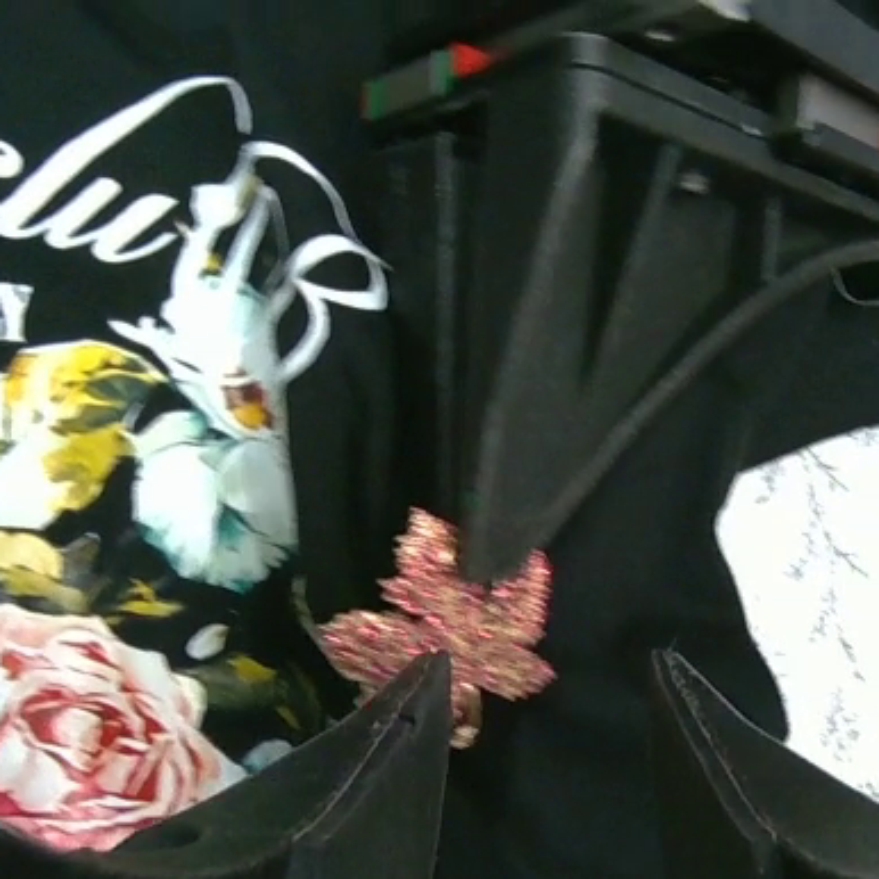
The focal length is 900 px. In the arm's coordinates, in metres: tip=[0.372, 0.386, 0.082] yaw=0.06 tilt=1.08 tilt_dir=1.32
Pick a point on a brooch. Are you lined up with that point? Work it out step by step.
Brooch: at (445, 615)
Going straight down, the gripper lands at: (502, 672)
Gap right in the image ≈ -0.011 m
Gap up in the image ≈ 0.010 m
Image right, in the arm's axes = (cos(yaw), sin(yaw)) = (cos(0.06), sin(0.06)) = (0.998, 0.060)
Image up, in the arm's axes = (-sin(yaw), cos(yaw)) = (-0.060, 0.998)
Move = gap right × image right + gap up × image up = -0.011 × (0.998, 0.060) + 0.010 × (-0.060, 0.998) = (-0.012, 0.009) m
New position = tip + move = (0.372, 0.386) + (-0.012, 0.009) = (0.360, 0.395) m
Length of the move = √((-0.012)² + 0.009²) = 0.015 m
Lined up (within 0.02 m)? 0.015 < 0.02, so yes
